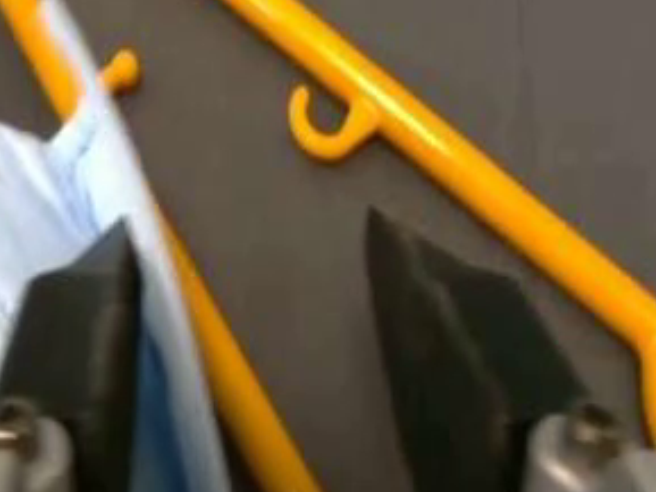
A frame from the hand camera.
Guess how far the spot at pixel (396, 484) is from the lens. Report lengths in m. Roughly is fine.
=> 0.19 m
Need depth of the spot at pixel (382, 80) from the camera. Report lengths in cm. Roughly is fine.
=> 21 cm
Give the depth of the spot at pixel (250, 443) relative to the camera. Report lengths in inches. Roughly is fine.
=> 7 in
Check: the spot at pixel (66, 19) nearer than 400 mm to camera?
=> Yes
